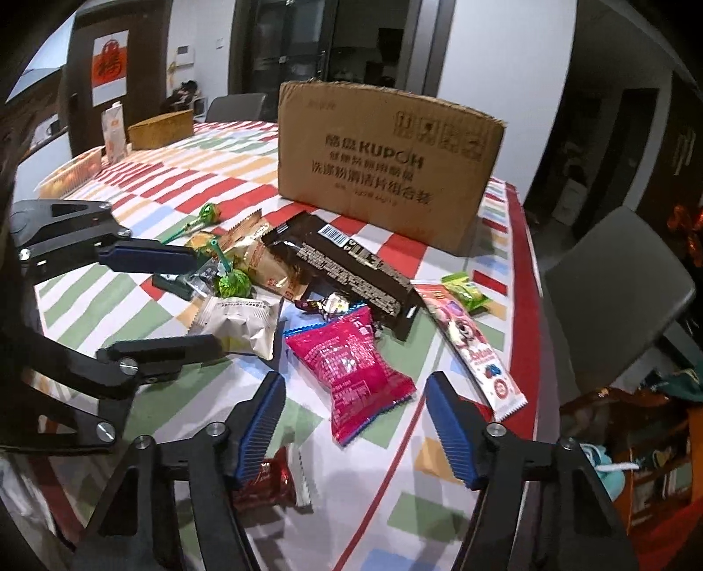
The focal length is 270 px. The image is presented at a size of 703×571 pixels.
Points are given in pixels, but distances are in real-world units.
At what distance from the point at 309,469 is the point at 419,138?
26.1 centimetres

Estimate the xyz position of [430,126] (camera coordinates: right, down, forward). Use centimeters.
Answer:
(6.5, -15.2, 19.2)

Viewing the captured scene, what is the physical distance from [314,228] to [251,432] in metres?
0.171

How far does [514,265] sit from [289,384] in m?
0.279

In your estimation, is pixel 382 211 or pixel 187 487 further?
pixel 382 211

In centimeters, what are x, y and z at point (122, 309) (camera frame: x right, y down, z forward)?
(-20.4, 0.6, 17.2)

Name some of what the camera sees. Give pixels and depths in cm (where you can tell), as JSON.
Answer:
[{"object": "green lollipop", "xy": [204, 215], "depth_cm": 25.3}, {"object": "white packet", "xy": [237, 320], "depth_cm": 15.1}, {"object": "grey chair", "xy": [615, 285]}, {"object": "brown cardboard box", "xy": [382, 157], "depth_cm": 23.3}, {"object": "small green packet", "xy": [466, 285], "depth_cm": 22.2}, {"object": "small wooden box", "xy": [161, 129], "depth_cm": 51.6}]

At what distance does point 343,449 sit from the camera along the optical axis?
134 mm

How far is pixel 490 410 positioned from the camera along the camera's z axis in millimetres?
157

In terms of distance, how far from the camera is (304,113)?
228 mm

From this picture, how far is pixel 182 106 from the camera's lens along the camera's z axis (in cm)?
141.6

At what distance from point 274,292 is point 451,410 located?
0.163 meters

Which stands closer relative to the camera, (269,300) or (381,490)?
(381,490)

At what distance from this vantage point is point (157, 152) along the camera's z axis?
0.523 m

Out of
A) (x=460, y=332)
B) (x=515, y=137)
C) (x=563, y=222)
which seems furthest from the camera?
(x=563, y=222)

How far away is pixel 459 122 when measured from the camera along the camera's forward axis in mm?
178

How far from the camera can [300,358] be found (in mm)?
155

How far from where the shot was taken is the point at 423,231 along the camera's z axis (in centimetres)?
27.1
